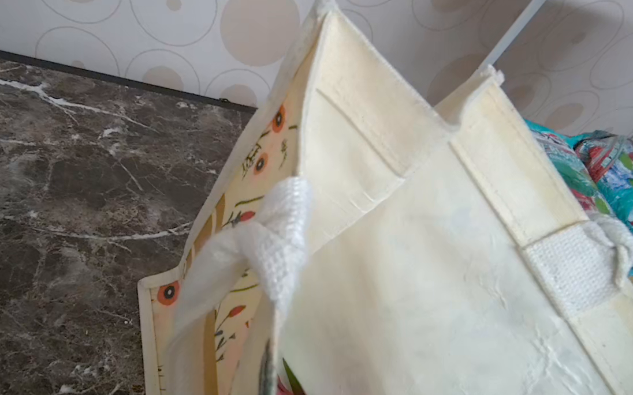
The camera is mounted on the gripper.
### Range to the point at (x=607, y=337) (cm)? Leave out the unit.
19.8

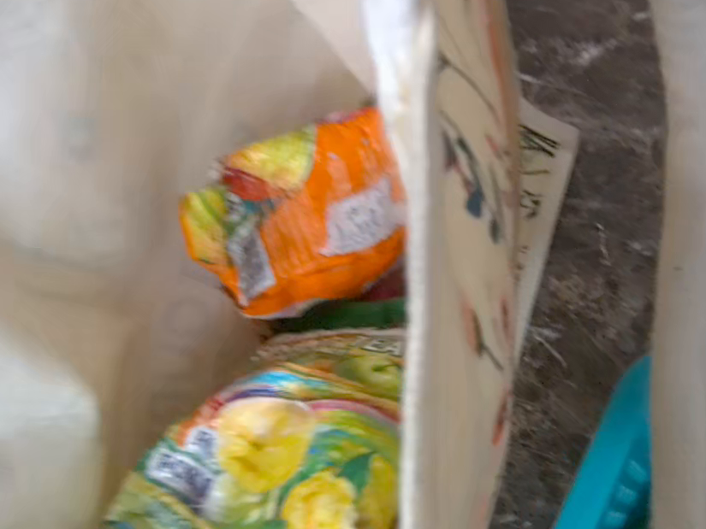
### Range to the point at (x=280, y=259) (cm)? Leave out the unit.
22.6

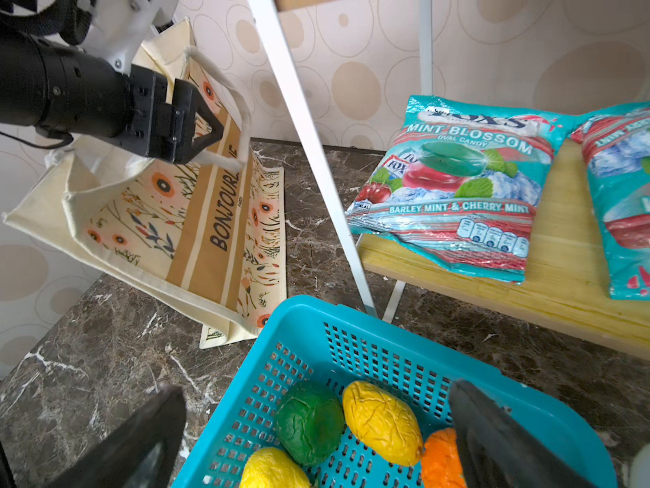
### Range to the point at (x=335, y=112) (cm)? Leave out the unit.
58.3

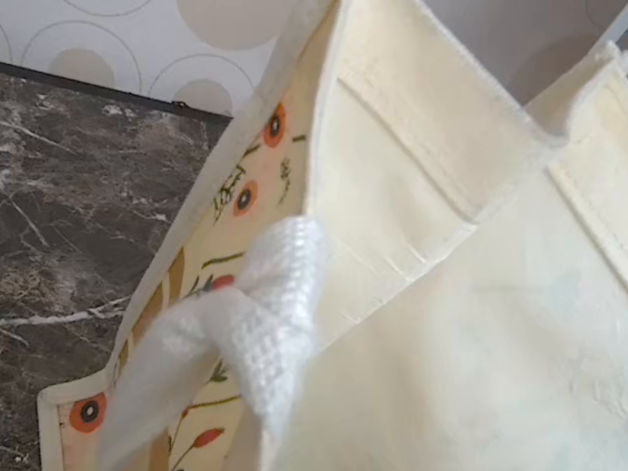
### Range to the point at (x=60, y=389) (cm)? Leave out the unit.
35.4

